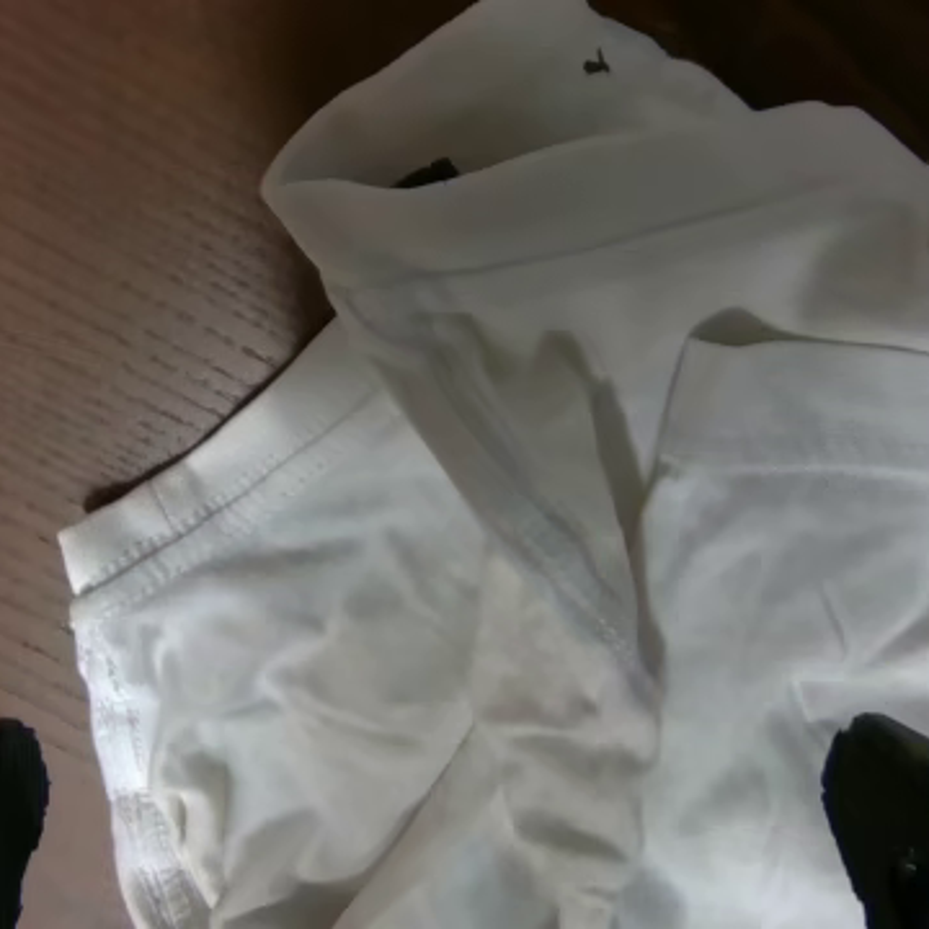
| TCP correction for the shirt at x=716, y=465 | right: 4.7 cm, up: 1.1 cm |
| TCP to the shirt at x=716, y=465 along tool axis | 5.4 cm |
